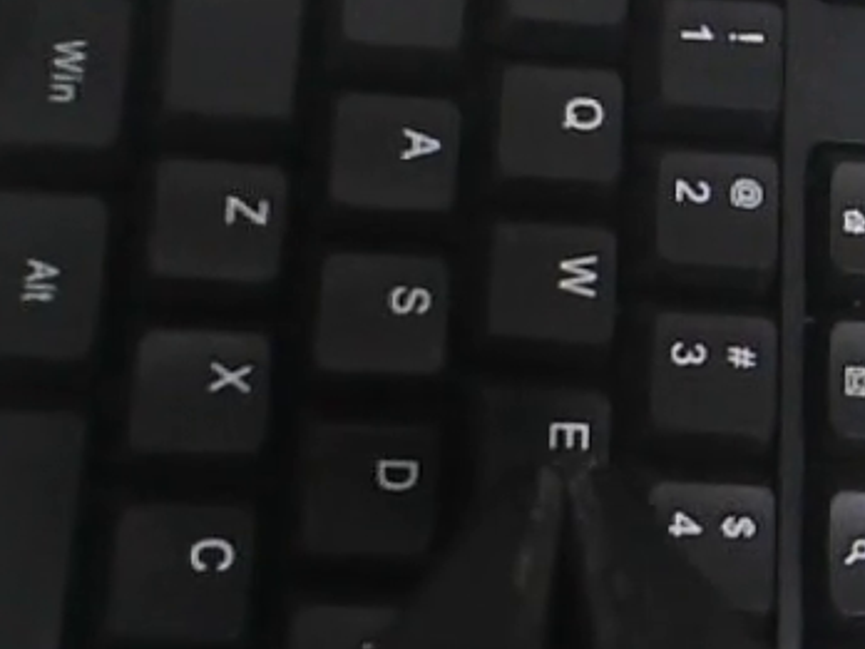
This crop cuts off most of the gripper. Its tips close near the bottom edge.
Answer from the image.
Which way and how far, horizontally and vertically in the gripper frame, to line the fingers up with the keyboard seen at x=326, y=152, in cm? Go 2.6 centimeters left and 3.8 centimeters up.
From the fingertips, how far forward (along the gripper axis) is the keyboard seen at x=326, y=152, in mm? I'd say 36 millimeters.
